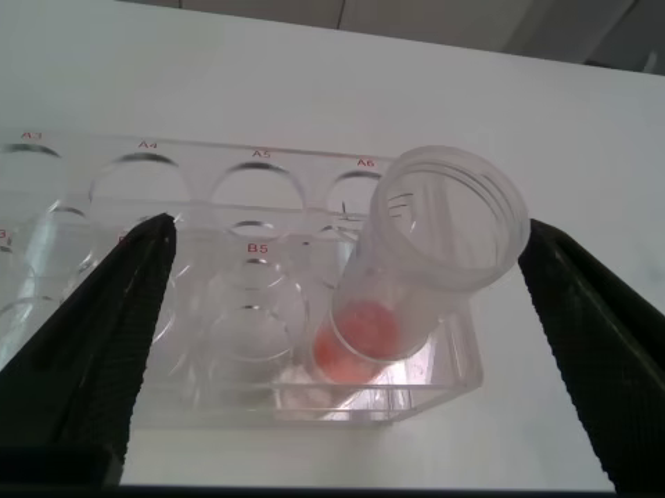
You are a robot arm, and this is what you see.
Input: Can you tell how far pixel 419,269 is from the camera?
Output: around 0.090 m
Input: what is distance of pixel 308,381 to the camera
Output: around 0.177 m
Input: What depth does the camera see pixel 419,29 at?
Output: around 0.994 m
